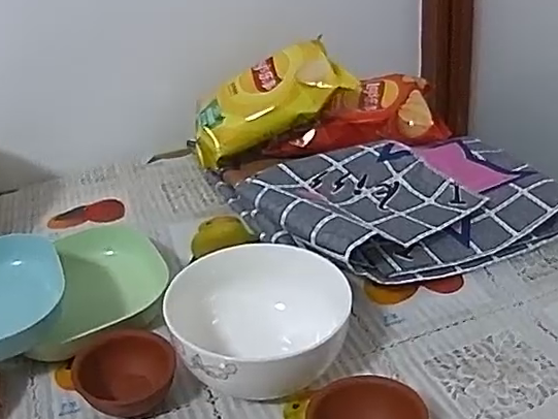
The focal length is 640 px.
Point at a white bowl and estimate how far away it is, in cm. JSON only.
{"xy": [259, 333], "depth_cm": 46.0}
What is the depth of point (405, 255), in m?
0.507
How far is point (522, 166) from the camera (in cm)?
60.0
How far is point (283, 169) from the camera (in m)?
0.595
